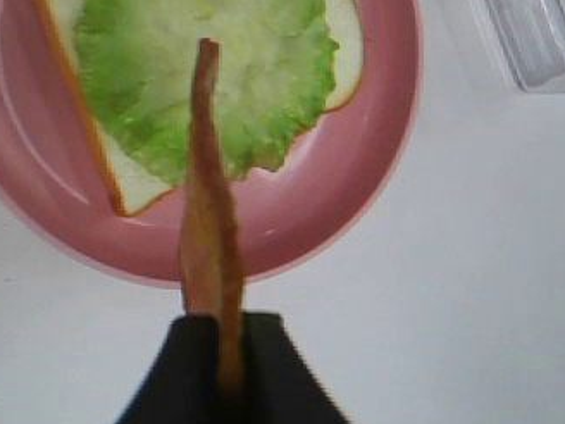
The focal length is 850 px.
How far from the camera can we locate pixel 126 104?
33.0 cm

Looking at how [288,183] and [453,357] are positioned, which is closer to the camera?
[288,183]

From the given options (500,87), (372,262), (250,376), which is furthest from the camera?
(500,87)

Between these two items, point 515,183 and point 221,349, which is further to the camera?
point 515,183

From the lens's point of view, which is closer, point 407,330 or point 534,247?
point 407,330

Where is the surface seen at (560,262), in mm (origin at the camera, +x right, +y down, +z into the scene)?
(143, 26, 457)

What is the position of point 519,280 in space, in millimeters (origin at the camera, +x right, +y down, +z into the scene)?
(120, 34, 447)

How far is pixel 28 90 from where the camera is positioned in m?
0.342

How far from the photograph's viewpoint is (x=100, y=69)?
0.327 metres

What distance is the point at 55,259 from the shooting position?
0.352 metres

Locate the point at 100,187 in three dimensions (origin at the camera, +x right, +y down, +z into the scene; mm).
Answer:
(-75, -10, 346)

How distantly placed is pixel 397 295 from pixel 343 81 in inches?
4.32

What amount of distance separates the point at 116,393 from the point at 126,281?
4.7 centimetres

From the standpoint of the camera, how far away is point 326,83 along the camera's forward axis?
36.8cm

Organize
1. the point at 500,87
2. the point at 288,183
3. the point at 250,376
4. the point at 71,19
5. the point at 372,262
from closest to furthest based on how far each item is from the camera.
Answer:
the point at 250,376, the point at 71,19, the point at 288,183, the point at 372,262, the point at 500,87

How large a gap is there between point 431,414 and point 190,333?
0.338 metres

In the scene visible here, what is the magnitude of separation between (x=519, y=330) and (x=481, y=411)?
0.148 ft

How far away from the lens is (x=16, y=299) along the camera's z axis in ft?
1.135

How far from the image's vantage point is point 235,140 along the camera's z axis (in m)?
0.352

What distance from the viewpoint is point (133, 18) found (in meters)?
0.331

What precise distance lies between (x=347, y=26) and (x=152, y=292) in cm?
14.5

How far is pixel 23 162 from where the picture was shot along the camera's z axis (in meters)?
0.335

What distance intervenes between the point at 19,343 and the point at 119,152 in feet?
0.293
